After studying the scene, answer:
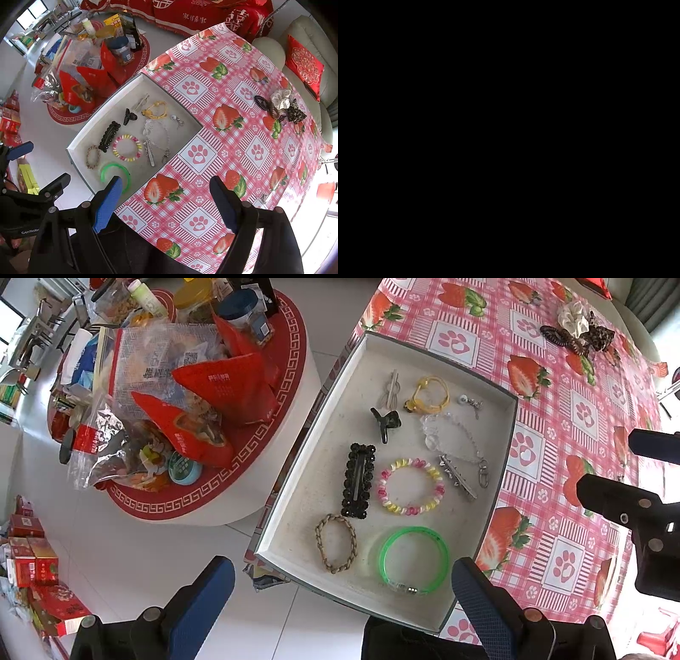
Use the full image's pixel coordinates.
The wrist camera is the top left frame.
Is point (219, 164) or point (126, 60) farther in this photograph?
point (126, 60)

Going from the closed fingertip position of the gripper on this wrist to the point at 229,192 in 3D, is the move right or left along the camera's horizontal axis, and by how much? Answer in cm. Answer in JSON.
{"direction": "right", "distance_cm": 4.8}

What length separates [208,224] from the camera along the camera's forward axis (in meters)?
0.266

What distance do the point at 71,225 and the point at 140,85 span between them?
1.100 ft

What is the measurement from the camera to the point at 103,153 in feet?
0.965

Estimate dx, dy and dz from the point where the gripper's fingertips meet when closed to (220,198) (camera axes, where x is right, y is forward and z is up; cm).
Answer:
(4.3, -3.8, -0.7)

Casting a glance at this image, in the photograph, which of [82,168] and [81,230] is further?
[82,168]

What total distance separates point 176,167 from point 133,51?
65.9 cm

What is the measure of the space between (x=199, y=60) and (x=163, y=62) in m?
0.114

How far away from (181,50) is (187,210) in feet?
1.493

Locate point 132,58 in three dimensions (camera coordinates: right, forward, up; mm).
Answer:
(-171, 546, 439)

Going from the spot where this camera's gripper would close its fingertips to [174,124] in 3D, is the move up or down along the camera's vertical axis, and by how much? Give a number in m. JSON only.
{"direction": "up", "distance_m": 0.081}

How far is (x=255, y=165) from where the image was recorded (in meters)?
0.282

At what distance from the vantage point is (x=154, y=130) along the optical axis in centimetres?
29.8

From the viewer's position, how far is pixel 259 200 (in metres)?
0.265

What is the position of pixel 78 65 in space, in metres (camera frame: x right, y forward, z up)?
(-0.435, 0.451, 0.389)

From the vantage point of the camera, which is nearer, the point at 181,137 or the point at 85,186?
the point at 181,137

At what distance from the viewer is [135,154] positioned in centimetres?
29.0

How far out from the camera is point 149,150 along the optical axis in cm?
28.6

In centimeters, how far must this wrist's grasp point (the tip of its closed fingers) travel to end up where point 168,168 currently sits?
16.3

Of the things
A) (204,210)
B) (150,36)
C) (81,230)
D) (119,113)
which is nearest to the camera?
(81,230)

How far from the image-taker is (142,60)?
564mm

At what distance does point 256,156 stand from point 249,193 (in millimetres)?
100

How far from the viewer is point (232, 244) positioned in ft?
0.150

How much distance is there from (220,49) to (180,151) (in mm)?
391

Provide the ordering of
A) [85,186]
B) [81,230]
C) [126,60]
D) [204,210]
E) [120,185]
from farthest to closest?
[85,186] > [126,60] > [204,210] > [120,185] > [81,230]

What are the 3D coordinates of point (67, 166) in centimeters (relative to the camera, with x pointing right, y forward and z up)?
(-83.2, 85.1, -19.4)
